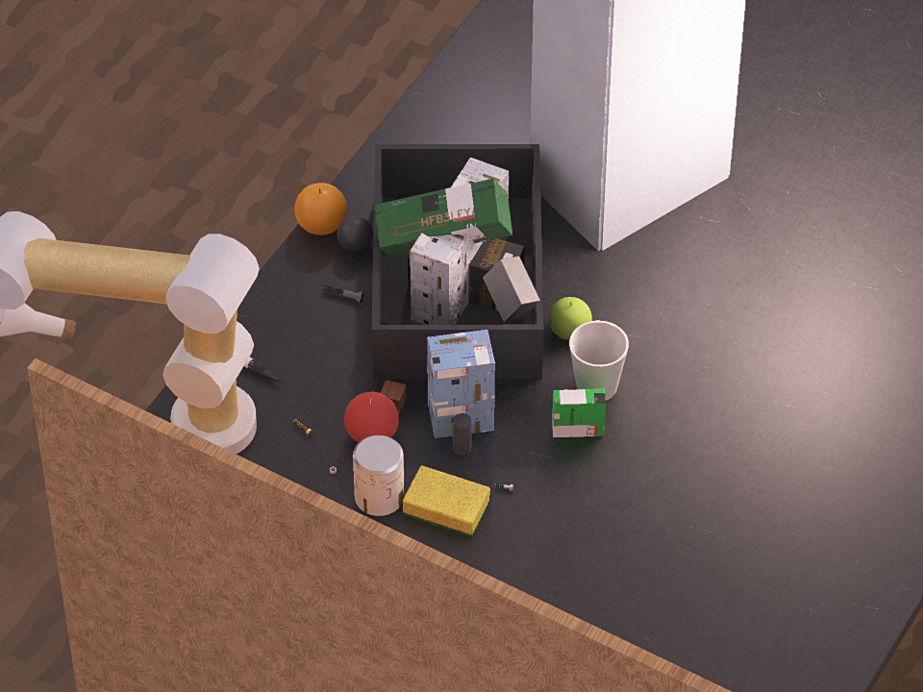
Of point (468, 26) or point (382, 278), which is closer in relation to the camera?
point (382, 278)

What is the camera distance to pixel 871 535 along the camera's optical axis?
5.160 metres

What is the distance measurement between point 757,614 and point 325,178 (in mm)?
2049

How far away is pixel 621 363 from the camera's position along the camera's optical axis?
5.256m

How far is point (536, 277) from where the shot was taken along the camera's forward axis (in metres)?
5.320

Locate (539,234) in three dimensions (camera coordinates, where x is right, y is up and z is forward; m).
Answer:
(0.121, 0.172, 5.374)

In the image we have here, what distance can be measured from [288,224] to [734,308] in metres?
1.553

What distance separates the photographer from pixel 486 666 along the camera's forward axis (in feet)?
15.785

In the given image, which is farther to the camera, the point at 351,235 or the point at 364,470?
the point at 351,235

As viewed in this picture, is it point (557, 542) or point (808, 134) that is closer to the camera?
point (557, 542)

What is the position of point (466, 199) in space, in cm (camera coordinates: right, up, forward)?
(0.8, 22.4, 530.4)

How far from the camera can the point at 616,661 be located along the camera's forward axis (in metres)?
4.623

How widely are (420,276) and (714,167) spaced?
1.823ft

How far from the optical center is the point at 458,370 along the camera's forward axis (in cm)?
515.5

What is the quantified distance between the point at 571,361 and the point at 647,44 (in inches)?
20.27

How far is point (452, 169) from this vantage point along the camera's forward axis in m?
5.526

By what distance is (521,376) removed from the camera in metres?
5.342
